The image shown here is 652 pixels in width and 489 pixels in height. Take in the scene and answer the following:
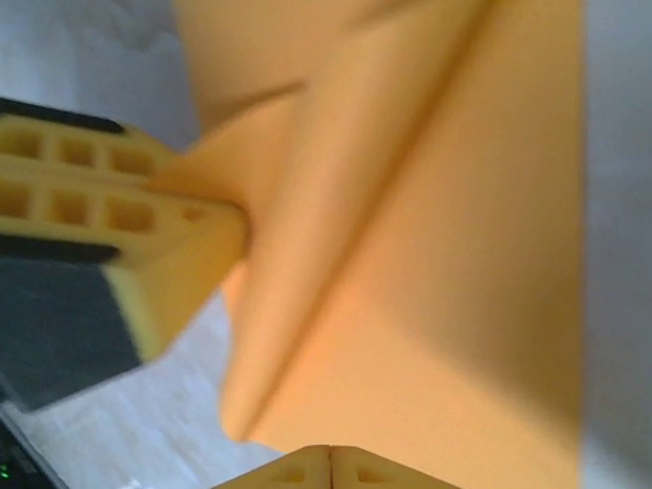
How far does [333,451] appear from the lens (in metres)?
0.087

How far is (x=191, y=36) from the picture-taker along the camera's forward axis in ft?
0.458

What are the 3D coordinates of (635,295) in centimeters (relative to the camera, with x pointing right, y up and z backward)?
(4.5, -0.8, -8.1)

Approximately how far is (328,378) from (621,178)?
82 millimetres

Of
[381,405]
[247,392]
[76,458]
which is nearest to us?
[381,405]

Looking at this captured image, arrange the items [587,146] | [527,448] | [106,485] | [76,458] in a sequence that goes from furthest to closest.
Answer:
[76,458] > [106,485] > [527,448] > [587,146]

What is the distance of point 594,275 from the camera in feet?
0.278

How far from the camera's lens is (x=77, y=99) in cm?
19.5

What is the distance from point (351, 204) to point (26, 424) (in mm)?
394

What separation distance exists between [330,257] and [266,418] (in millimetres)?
69

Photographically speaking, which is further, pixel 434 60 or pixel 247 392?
pixel 247 392

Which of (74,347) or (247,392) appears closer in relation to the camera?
(74,347)

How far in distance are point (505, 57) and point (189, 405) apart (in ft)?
0.522

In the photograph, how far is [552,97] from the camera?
8.2cm

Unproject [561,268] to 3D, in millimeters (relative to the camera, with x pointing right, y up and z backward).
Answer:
(37, -4, -88)

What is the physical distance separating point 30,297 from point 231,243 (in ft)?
0.147

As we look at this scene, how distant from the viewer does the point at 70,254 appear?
0.344ft

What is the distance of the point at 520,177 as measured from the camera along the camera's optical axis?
0.089 meters

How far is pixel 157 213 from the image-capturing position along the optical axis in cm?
12.2

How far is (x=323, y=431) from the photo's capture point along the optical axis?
14.4 cm

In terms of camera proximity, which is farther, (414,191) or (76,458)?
(76,458)

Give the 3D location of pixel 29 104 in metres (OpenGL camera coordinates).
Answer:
(-0.070, 0.033, -0.133)

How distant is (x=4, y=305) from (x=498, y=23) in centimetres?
10.0
